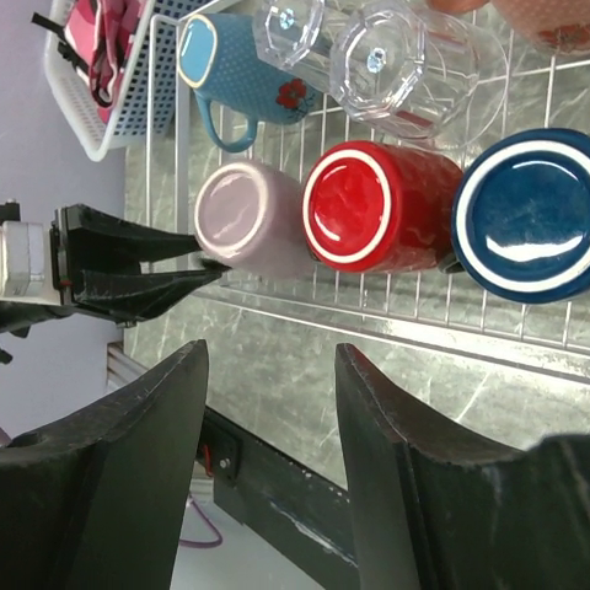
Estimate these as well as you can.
**Question:** Please say whether the blue mug @ [548, 205] lies to the right of the robot's hand.
(A) Yes
(B) No
**Answer:** (A)

**Question:** What forward distance along the approach axis separates the fingertips from the blue mug @ [548, 205]?
(A) 0.15 meters
(B) 0.09 meters
**Answer:** (B)

**Question:** Determine how far the end effector tips are from the mauve mug @ [247, 208].
(A) 0.23 meters
(B) 0.12 meters
(C) 0.06 meters
(D) 0.45 meters
**Answer:** (A)

